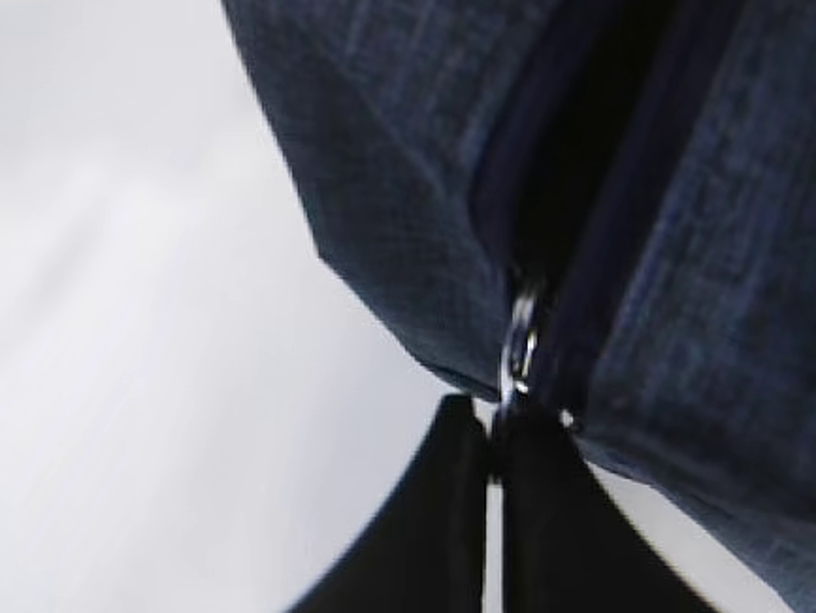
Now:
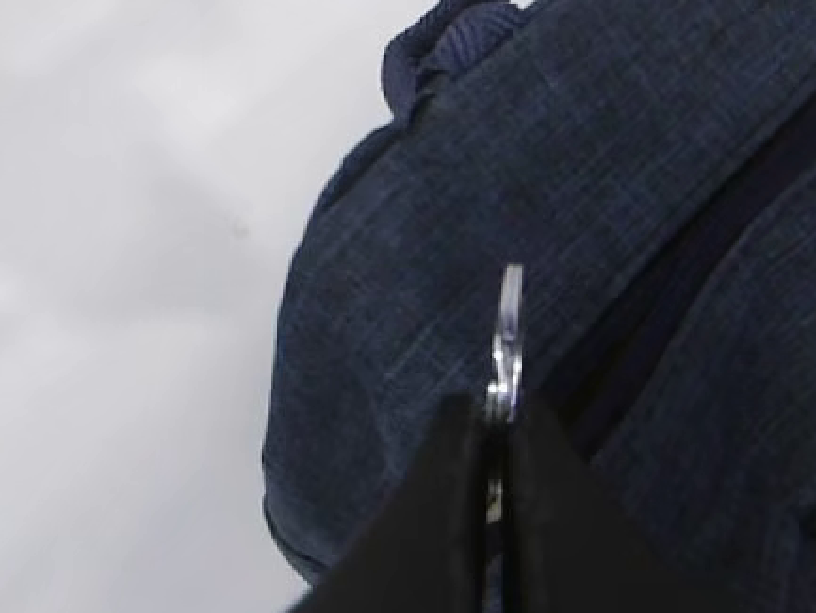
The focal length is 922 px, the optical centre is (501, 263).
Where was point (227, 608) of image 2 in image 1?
[391, 435]
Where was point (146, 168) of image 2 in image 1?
out of view
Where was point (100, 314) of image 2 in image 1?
[189, 165]
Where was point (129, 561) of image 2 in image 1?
[281, 409]
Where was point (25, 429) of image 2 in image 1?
[149, 302]
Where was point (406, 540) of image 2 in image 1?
on the gripper
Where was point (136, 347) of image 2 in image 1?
[232, 190]
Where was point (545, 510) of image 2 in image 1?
on the gripper
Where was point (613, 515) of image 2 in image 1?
on the gripper
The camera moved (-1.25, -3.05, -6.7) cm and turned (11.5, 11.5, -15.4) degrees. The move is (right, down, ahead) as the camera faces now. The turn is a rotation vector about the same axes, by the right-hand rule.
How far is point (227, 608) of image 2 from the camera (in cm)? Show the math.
Same point in image 1: (391, 435)
Lens distortion: small
Without the rotation = (391, 435) rotated by (-11.5, -11.5, 15.4) degrees = (111, 583)
Shift in x = 111 - 227 = -116 px
Pixels from centre = 111 - 501 = -390 px
Depth = (focal length * move right - pixels from centre * move ahead) / shift = (922 * (-1.25) - (-390) * (-6.7)) / (-116) = (-1152.5 - 2613) / (-116) = -3765.5 / (-116) = 32.5 cm
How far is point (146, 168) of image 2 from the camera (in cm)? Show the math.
Same point in image 1: out of view, so can't triangulate
Estimated depth ≈ 44.8 cm
